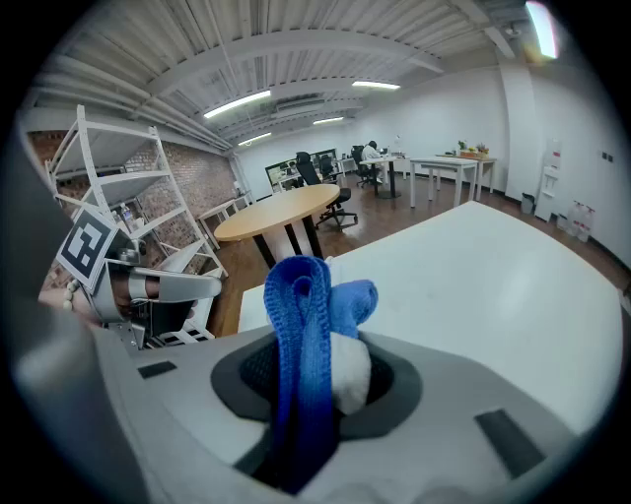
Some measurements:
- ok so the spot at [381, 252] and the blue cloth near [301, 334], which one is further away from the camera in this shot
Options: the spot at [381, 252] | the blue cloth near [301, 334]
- the spot at [381, 252]
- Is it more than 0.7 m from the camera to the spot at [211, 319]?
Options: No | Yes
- Yes
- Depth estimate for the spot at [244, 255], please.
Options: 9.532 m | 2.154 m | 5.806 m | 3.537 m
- 2.154 m
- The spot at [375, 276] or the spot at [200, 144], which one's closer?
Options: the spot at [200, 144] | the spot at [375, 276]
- the spot at [375, 276]
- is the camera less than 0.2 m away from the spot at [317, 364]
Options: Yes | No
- Yes
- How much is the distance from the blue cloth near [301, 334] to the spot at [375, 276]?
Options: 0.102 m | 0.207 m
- 0.207 m
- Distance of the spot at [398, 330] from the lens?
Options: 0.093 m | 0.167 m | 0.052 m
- 0.167 m
